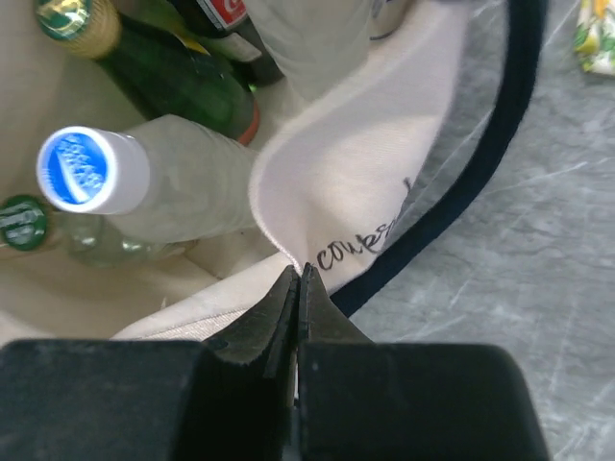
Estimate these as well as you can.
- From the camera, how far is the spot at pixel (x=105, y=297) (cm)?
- 22.9 cm.
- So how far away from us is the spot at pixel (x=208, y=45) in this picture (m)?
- 0.234 m.
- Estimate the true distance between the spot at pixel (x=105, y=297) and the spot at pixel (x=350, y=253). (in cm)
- 16.8 cm.
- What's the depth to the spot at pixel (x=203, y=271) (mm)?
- 338 mm.
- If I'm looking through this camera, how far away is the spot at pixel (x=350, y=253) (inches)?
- 5.7 in.
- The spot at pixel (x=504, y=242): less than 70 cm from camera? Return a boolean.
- True
